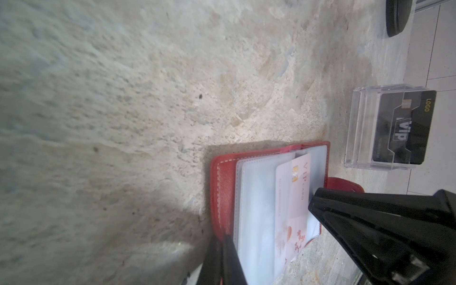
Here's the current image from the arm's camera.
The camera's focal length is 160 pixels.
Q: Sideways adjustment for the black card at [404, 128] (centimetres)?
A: 25.3 cm right
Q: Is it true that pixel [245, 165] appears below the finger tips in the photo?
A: no
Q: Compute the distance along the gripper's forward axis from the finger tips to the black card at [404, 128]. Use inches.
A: 5.6 in
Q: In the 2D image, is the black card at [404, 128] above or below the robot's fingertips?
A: above
